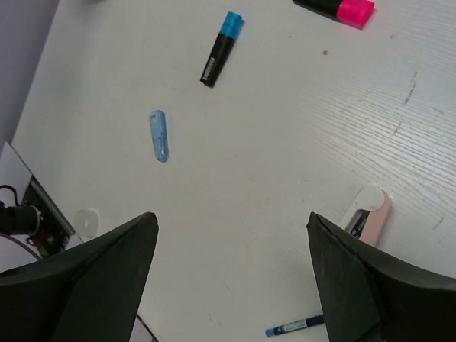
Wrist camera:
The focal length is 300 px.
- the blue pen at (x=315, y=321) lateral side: right
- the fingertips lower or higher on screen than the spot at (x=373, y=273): higher
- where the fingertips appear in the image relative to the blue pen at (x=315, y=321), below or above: above
